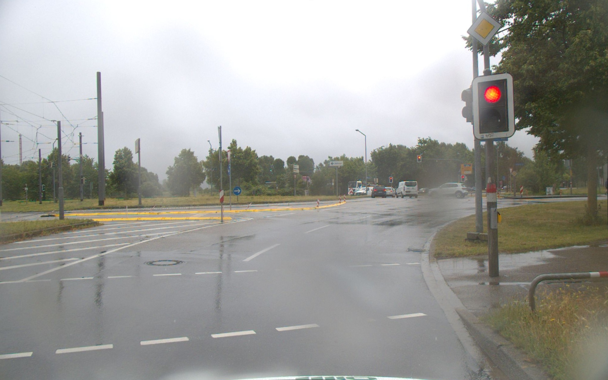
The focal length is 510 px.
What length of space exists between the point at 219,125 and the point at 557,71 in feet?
40.4

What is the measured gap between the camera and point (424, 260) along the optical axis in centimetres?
1058

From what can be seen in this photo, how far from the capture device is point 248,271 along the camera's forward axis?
912cm

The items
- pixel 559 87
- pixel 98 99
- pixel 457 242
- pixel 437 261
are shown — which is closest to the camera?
pixel 437 261

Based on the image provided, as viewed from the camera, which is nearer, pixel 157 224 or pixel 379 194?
pixel 157 224

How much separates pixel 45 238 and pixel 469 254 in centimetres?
1164

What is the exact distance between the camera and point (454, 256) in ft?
35.2

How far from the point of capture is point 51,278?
8.21 m

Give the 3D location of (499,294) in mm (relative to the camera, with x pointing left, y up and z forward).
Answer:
(-2663, -1433, 7145)

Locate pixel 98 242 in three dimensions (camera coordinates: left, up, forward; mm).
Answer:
(5502, -1389, 13379)

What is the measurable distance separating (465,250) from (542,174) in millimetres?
62021

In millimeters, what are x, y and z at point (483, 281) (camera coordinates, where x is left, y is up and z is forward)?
(-2784, -1433, 8154)

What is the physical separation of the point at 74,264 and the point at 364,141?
37281 millimetres

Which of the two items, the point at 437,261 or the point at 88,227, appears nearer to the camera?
the point at 437,261

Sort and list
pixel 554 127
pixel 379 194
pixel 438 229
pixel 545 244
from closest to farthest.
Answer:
pixel 545 244
pixel 438 229
pixel 554 127
pixel 379 194

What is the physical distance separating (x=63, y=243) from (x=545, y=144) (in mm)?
21413

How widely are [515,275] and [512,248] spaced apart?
3193 millimetres

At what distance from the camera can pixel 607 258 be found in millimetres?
9810

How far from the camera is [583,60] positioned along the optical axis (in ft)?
49.1

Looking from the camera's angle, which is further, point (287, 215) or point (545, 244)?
point (287, 215)

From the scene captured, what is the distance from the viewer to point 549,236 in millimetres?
14043

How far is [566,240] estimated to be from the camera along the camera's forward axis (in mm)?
12605

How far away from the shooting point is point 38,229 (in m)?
15.2
